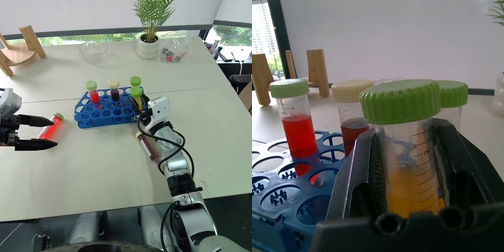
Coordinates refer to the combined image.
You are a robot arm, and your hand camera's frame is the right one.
camera-nearest of pixel (367, 100) and pixel (279, 210):
Pixel (367, 100)
measured distance pixel (367, 100) to pixel (279, 210):
0.118 m
farther from camera (pixel (288, 101) vs pixel (433, 217)):
Pixel (288, 101)
sensor-to-pixel (426, 91) distance:
0.078 m
